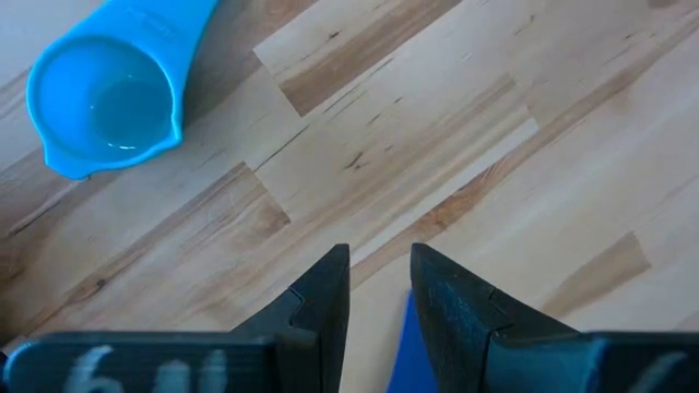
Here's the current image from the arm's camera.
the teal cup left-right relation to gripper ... left
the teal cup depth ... 7.1 inches
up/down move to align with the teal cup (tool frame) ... 1.7 inches up
